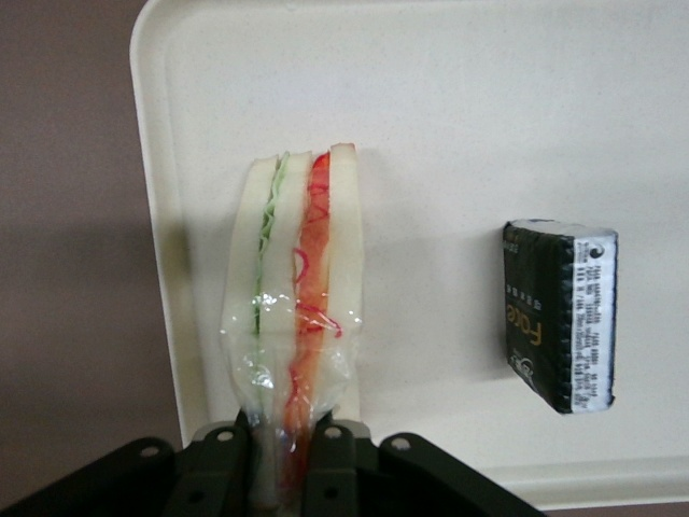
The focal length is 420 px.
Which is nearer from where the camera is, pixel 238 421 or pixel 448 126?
pixel 238 421

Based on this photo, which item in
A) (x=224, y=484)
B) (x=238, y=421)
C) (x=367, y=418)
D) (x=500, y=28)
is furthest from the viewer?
(x=367, y=418)

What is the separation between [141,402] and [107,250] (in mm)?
82

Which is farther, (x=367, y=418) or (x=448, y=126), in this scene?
(x=367, y=418)

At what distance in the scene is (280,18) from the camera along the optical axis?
18.6cm

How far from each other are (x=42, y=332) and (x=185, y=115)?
0.438 feet

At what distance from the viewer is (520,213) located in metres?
0.205

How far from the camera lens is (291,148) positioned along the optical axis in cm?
19.7

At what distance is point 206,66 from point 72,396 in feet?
0.599

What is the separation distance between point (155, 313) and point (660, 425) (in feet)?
0.913

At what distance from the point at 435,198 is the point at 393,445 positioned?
12.6cm

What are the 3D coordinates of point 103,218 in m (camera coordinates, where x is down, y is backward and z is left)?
(-0.022, -0.203, 0.119)

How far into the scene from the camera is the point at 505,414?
0.738 feet

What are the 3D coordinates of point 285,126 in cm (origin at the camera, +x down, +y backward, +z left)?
(-6.4, -19.5, 2.9)

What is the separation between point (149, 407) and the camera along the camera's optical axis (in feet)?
0.728

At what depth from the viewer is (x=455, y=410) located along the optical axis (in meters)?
0.224

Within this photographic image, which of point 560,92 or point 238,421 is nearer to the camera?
point 238,421

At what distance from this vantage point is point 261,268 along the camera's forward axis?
0.502 feet

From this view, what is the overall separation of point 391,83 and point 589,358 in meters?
0.145

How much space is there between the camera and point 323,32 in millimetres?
188

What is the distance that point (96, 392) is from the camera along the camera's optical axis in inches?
8.65

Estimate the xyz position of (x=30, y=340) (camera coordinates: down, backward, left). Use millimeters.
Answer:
(40, -214, 163)

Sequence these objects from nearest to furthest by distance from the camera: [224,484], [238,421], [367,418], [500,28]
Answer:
[224,484], [238,421], [500,28], [367,418]
